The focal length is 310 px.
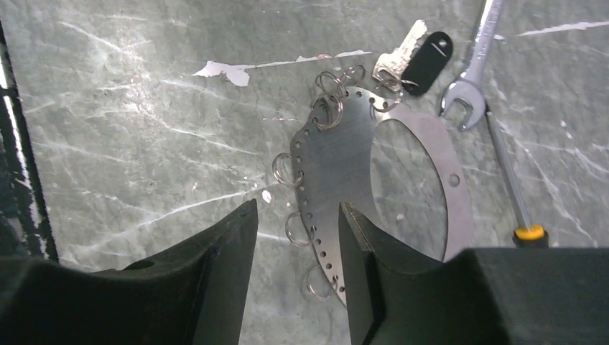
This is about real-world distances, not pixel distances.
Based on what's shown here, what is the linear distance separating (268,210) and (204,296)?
0.136m

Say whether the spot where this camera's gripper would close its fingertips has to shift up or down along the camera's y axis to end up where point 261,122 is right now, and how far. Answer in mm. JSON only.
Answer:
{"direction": "up", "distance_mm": 50}

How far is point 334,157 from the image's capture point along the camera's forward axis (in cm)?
21.0

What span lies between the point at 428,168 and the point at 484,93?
0.222 ft

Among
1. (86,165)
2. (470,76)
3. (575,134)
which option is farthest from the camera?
(575,134)

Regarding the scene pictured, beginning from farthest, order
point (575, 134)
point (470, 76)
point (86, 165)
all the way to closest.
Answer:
point (575, 134) → point (470, 76) → point (86, 165)

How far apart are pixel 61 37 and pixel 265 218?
6.45 inches

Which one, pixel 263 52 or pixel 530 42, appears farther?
pixel 530 42

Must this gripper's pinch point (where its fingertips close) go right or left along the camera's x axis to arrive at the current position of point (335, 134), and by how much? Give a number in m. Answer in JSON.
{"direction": "right", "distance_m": 0.023}

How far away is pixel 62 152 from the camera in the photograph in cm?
18.8

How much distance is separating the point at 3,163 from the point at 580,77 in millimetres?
394

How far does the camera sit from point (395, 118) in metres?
0.213

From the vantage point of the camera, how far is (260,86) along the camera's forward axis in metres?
0.201

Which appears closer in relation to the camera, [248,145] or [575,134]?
[248,145]

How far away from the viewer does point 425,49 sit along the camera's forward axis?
0.211 meters

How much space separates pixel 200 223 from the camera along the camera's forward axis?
202 mm

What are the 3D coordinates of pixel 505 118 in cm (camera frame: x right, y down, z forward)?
(14.2, -3.8, 22.6)

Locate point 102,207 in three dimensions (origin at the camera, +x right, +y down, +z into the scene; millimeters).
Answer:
(-130, 23, 194)

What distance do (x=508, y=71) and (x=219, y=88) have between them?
0.204 metres

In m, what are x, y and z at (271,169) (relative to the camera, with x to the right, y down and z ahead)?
(-0.026, -0.001, 0.206)

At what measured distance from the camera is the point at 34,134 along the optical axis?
0.186 metres

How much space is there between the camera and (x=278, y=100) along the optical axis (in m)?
0.203

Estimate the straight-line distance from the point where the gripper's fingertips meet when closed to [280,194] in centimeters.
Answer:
6.0

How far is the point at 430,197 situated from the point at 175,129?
179 mm

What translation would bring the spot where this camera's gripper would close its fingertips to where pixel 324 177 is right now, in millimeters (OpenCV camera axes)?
(16, -15, 61)

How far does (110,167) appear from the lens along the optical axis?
19.3 cm

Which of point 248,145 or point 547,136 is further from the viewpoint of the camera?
point 547,136
